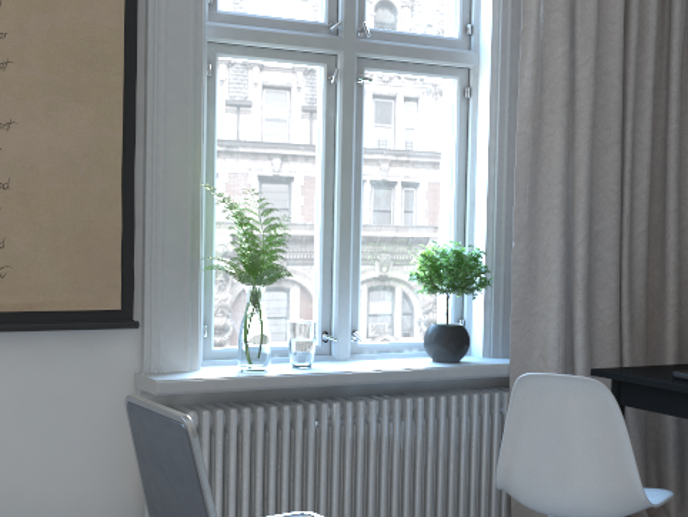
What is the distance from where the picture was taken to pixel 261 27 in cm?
399

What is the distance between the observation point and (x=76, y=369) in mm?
3678

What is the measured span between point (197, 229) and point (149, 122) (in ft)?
1.14

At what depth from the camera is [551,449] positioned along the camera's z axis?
11.1 ft

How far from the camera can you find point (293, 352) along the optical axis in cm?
393

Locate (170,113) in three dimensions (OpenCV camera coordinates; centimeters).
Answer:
(-51, -42, 376)

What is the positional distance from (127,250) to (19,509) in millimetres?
790

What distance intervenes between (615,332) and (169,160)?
1614 mm

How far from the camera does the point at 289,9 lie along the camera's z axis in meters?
4.09

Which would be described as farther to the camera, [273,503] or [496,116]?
[496,116]

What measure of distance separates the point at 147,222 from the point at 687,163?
193cm

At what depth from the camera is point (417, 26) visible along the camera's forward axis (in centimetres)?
432

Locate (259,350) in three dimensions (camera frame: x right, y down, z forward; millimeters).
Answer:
(-253, 277, 3814)

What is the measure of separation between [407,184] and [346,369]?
74cm

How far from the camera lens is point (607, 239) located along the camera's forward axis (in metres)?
4.26

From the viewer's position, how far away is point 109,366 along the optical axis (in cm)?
372

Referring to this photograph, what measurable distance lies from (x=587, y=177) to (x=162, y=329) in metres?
1.48

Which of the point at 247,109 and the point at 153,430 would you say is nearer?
the point at 153,430

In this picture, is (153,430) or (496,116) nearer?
(153,430)

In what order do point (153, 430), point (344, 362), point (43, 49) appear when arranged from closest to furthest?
point (153, 430), point (43, 49), point (344, 362)

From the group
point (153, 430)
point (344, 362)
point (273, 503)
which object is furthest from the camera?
point (344, 362)

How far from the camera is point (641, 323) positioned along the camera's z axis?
14.2 ft

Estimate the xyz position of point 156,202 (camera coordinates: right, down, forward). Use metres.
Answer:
(-0.55, -0.16, 3.75)
